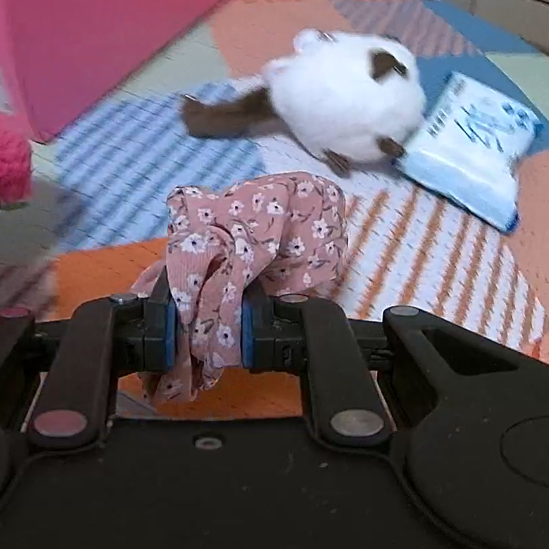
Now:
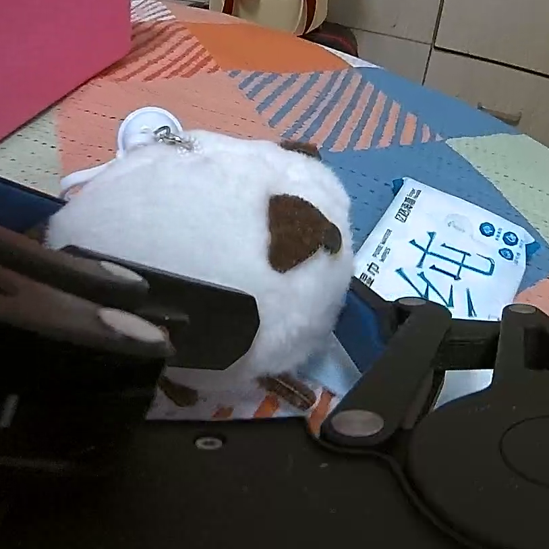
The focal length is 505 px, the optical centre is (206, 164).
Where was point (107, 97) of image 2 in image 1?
[245, 12]
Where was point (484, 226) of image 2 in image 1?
[505, 106]
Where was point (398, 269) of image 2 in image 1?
[455, 120]
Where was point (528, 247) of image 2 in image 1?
[536, 125]
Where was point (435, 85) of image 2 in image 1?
[482, 15]
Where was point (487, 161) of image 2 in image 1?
[514, 70]
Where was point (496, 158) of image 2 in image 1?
[522, 69]
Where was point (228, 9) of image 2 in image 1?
out of view
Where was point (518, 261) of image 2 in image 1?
[529, 129]
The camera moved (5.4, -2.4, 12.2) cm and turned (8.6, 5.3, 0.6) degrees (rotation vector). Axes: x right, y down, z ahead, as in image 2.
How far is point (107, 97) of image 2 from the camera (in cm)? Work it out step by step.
Match in image 1: (245, 12)
Lens distortion: too large to triangulate
Estimated depth ≈ 32.0 cm
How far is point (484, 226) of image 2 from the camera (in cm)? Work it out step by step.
Match in image 1: (505, 106)
Lens distortion: too large to triangulate
Estimated depth ≈ 20.6 cm
